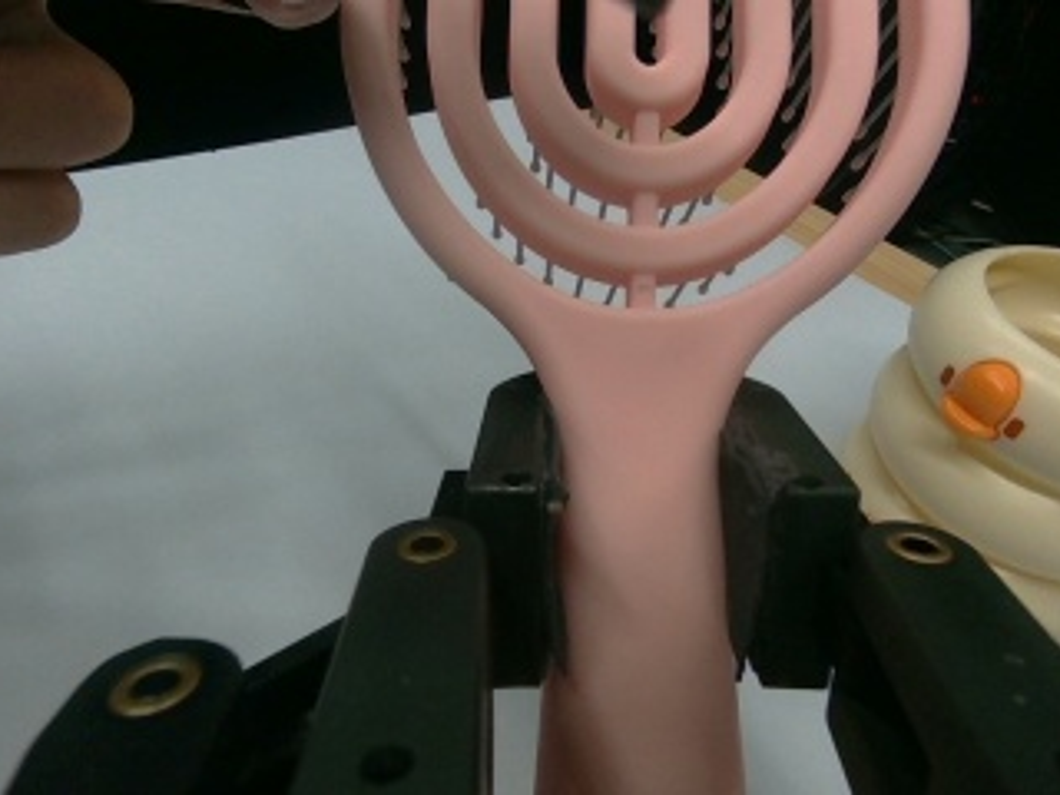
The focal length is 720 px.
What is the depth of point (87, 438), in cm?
25.7
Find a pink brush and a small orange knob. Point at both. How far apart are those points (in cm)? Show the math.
Pink brush: at (644, 359), depth ≈ 9.0 cm
Small orange knob: at (985, 389), depth ≈ 18.9 cm
Difference across the image ≈ 10.2 cm
Depth difference = 18.9 − 9.0 = 9.9 cm
Straight-line distance = √(difference across the image² + depth difference²) = √(10.2² + 9.9²) = 14.2 cm
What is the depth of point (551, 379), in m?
0.090
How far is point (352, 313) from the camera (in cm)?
32.9
